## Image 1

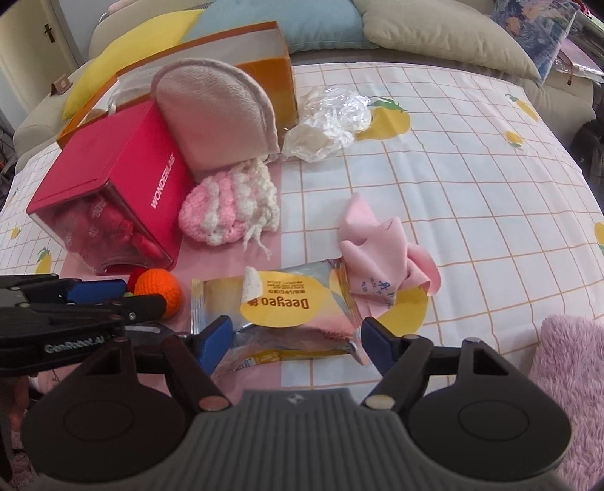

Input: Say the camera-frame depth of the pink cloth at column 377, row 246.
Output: It's about 20 centimeters away.
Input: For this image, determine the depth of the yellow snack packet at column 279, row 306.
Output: I'd say 17 centimeters.
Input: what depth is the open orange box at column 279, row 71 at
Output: That's 22 centimeters.
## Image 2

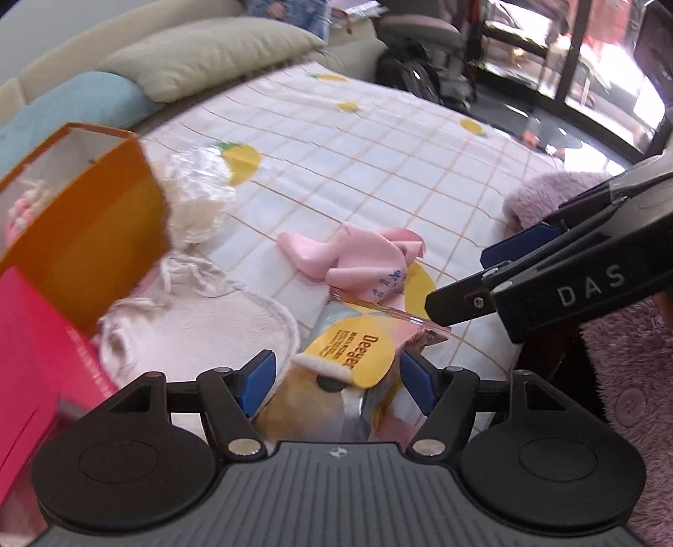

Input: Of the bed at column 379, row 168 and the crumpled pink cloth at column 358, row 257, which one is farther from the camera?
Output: I'd go with the bed.
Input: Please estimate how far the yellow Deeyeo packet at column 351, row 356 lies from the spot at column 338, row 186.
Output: It comes to 21 centimeters.
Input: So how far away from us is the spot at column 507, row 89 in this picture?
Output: That's 149 centimeters.
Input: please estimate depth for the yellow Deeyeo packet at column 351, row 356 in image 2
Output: Maybe 14 centimeters.
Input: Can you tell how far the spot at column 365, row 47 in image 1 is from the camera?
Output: Estimated at 46 centimeters.
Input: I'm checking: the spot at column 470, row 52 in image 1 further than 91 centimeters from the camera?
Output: No.
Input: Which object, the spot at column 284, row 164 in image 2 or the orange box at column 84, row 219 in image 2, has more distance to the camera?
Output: My answer is the spot at column 284, row 164 in image 2.
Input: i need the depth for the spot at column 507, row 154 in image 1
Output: Close to 28 centimeters.
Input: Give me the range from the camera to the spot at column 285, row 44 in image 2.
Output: Its depth is about 54 centimeters.
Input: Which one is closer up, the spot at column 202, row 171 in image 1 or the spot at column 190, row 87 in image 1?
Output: That would be the spot at column 190, row 87 in image 1.
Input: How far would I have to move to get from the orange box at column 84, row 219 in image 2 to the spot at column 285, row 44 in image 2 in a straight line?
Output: Estimated: 61 centimeters.
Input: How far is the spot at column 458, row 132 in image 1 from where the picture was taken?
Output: Around 31 centimeters.
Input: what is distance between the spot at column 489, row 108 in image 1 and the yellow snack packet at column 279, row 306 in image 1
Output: Straight line: 46 centimeters.
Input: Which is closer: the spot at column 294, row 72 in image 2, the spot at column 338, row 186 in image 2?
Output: The spot at column 338, row 186 in image 2, I think.
